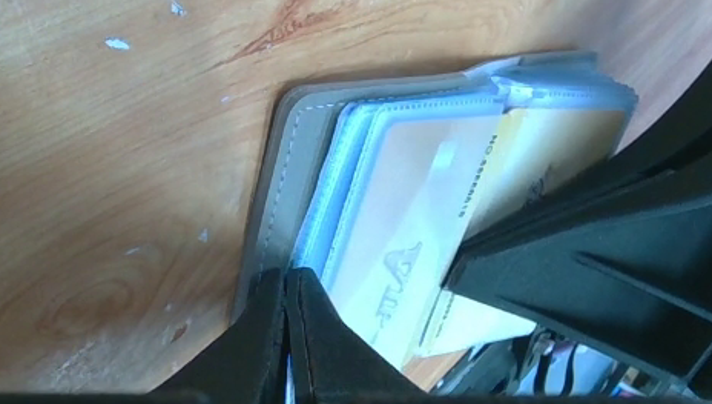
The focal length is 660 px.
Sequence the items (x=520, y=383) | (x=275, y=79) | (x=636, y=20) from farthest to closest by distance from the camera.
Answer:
(x=520, y=383) → (x=636, y=20) → (x=275, y=79)

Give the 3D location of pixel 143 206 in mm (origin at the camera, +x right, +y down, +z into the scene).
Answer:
(-36, 1, 111)

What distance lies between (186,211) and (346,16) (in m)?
0.049

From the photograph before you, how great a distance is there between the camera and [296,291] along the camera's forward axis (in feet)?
0.398

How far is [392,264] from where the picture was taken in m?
0.171

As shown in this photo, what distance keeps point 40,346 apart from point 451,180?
105 mm

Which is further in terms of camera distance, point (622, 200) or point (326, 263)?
point (622, 200)

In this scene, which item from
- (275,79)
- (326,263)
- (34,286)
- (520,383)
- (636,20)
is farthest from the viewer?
(520,383)

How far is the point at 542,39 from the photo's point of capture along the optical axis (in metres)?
0.211

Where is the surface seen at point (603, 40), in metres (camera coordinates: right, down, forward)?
(0.092, -0.061, 0.256)

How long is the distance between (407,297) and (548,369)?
24.8cm

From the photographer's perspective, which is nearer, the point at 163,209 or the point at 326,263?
the point at 163,209

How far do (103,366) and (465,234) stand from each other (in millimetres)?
109

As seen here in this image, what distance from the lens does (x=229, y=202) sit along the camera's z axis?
0.420 feet

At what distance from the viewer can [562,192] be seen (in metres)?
0.207

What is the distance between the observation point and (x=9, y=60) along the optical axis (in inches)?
3.17

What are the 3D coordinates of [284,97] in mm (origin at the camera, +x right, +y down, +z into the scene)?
(-14, -20, 126)

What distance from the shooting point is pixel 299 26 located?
0.120 metres

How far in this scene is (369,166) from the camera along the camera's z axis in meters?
0.144

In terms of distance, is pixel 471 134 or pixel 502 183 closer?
pixel 471 134

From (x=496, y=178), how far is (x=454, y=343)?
6.3cm

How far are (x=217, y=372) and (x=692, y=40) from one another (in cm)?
36.6

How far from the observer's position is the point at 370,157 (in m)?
0.143
